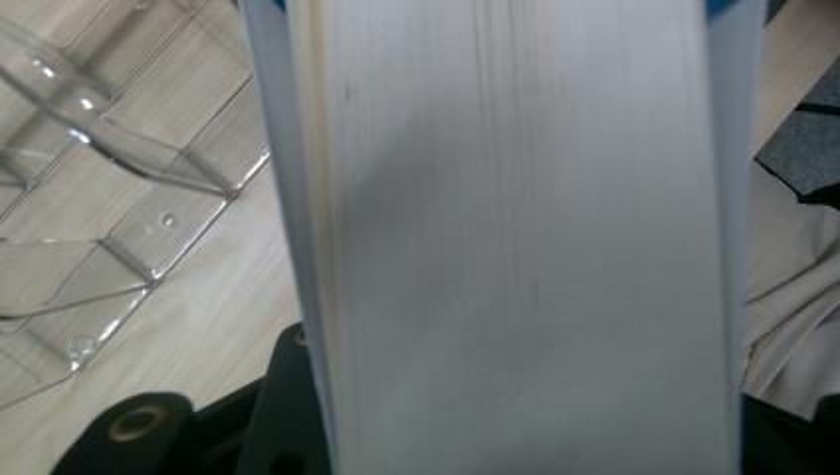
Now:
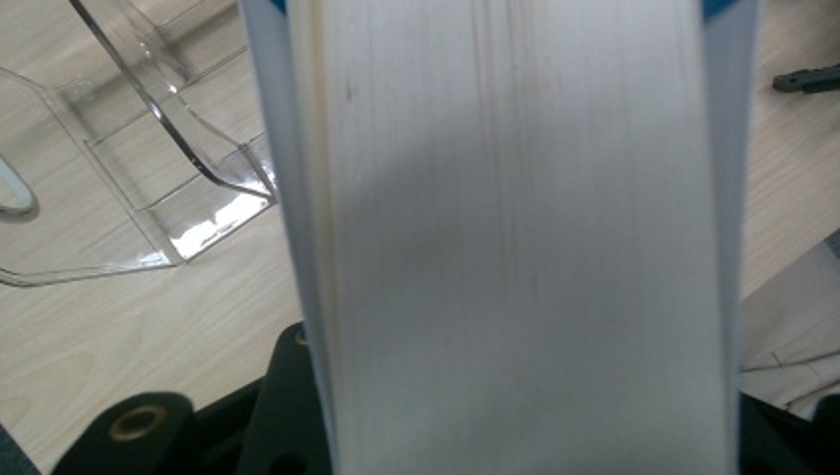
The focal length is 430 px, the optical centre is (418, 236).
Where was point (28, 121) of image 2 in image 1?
out of view
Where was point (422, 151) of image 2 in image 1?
moved
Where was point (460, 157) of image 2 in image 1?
moved
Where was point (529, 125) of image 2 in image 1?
moved
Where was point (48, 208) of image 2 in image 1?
out of view
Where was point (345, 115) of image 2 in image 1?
moved
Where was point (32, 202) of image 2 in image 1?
out of view
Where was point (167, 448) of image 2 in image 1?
on the gripper
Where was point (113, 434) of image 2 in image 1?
on the gripper
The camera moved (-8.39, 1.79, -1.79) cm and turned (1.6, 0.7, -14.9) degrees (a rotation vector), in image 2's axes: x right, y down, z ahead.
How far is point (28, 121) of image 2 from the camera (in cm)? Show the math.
In image 1: out of view, so can't triangulate
Depth by eye ≈ 28.5 cm
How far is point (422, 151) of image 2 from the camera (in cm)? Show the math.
In image 1: it moved, so can't triangulate
Depth by eye ≈ 5.5 cm
